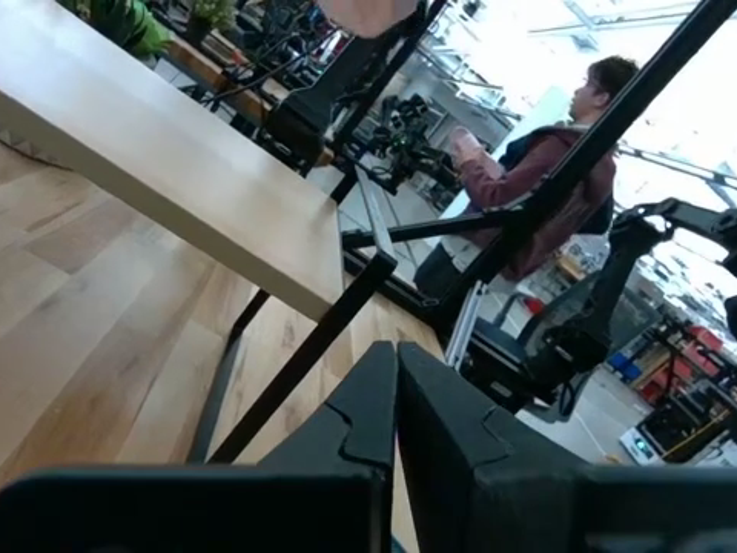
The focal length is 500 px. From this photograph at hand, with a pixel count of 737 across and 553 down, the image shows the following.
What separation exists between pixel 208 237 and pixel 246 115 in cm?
163.9

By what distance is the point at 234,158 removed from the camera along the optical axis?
31.0 cm

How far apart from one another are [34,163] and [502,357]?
765 mm

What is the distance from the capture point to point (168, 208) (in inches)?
7.91

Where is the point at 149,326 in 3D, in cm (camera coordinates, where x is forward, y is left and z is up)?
(37.3, 16.6, -3.8)

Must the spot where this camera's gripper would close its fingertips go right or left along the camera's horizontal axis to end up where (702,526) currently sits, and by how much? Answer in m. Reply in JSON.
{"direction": "right", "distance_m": 0.017}

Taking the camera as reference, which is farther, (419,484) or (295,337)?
(295,337)

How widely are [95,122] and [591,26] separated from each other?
4.110m

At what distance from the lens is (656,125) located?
3.843m

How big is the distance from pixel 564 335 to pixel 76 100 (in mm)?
863

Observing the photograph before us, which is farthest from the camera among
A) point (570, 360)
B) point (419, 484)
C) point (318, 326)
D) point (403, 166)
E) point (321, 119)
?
point (403, 166)

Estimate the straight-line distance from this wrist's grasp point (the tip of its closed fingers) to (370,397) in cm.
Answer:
3.4

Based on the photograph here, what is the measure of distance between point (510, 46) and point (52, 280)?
379.8 centimetres

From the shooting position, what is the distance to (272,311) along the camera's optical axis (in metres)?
0.520

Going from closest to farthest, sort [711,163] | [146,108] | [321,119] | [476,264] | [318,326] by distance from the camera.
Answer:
[318,326]
[146,108]
[321,119]
[476,264]
[711,163]

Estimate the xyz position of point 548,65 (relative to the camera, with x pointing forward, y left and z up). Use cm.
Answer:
(359.8, -129.4, 151.6)

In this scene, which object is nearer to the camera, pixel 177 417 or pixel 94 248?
pixel 177 417

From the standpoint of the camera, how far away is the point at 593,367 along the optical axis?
907 millimetres

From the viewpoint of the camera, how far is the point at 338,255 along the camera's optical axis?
0.956 feet

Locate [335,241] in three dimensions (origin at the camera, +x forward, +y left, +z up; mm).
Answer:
(307, 21, 21)

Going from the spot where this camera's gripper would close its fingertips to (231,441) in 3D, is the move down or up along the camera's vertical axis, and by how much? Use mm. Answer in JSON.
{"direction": "down", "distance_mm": 66}

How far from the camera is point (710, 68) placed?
11.088 feet

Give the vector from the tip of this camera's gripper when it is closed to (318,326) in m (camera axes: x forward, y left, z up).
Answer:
(0.121, 0.031, -0.003)

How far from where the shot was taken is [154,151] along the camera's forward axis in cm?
23.1

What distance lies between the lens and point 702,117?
354.2cm

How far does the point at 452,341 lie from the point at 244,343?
0.416 meters

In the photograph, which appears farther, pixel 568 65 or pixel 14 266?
pixel 568 65
